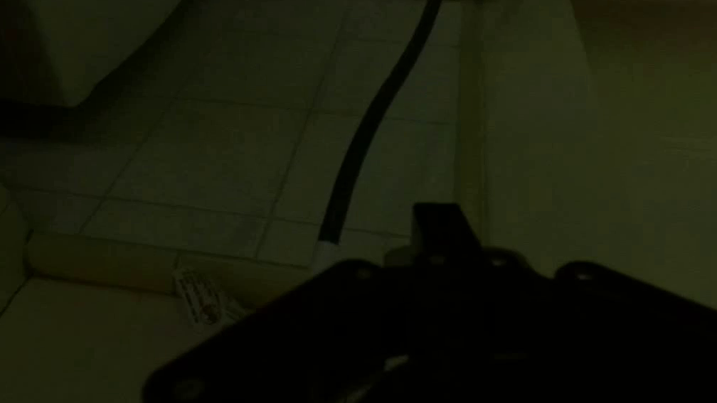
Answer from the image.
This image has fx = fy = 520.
point (89,321) z distance from camera: 291 mm.
point (265,42) or point (292,178) farther away: Point (265,42).
point (283,153) depth from viewpoint: 357 mm.
